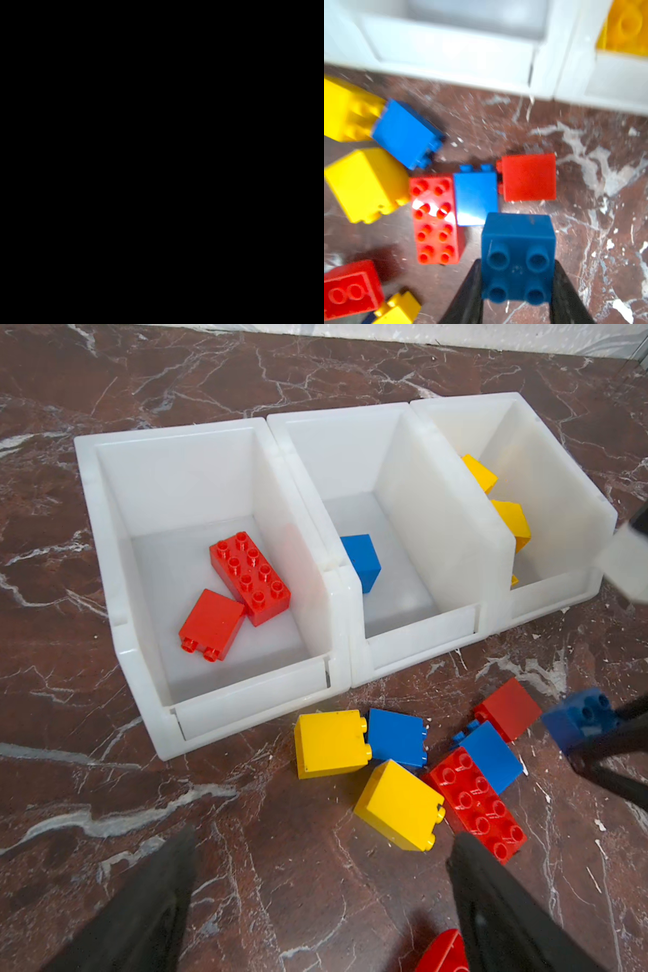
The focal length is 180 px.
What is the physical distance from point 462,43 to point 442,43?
11mm

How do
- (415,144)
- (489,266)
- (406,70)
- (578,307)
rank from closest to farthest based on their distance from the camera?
(578,307), (489,266), (406,70), (415,144)

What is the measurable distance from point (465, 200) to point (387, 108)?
8.3 centimetres

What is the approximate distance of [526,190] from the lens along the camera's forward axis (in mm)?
130

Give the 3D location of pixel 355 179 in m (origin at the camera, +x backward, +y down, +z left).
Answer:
(-0.137, 0.011, 0.085)

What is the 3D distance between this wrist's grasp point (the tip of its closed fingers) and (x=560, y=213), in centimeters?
7.0

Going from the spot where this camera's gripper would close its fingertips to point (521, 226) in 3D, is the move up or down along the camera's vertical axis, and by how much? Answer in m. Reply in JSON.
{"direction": "up", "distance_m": 0.023}

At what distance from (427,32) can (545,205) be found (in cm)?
13.2

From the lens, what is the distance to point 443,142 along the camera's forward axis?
154 mm

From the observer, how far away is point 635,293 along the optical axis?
0.138 meters

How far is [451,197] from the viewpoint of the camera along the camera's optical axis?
0.458 ft

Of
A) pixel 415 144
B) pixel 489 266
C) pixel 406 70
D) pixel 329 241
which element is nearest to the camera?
pixel 489 266

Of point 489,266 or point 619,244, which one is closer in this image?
point 489,266

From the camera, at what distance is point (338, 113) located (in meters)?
0.132

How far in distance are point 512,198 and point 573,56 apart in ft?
0.300

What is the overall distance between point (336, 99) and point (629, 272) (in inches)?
9.75

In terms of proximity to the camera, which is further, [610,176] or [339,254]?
[339,254]

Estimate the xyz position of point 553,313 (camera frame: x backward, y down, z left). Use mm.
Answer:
(-76, 62, -30)

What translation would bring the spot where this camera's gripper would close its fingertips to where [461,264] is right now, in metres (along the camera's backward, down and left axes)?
(-0.073, 0.034, 0.034)

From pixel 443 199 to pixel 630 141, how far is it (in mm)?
147

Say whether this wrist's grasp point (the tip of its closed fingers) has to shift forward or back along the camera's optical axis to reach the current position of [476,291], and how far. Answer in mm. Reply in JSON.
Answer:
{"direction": "back", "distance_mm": 20}

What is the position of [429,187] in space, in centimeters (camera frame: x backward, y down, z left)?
(-14.2, 1.7, 3.9)

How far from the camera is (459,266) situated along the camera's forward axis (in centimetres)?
16.7

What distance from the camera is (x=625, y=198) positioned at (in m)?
0.130

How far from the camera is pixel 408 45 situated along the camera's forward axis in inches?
4.22

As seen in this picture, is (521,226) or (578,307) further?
(521,226)

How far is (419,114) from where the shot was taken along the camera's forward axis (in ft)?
0.501
